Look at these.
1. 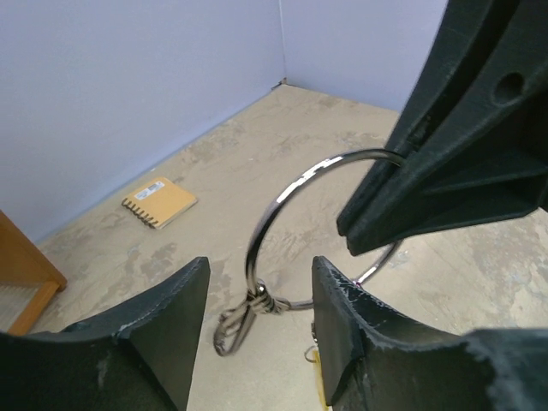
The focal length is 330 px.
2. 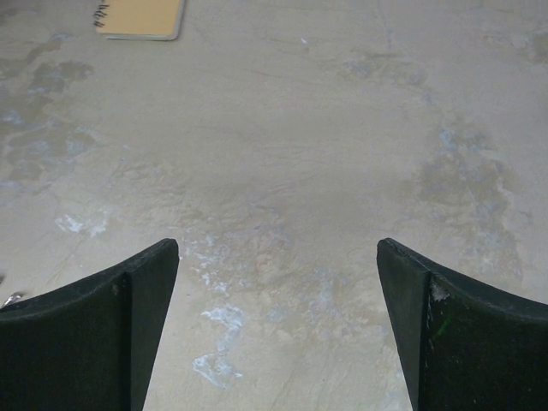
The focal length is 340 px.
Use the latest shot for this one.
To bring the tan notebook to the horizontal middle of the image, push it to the right.
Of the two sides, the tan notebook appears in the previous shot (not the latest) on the left.
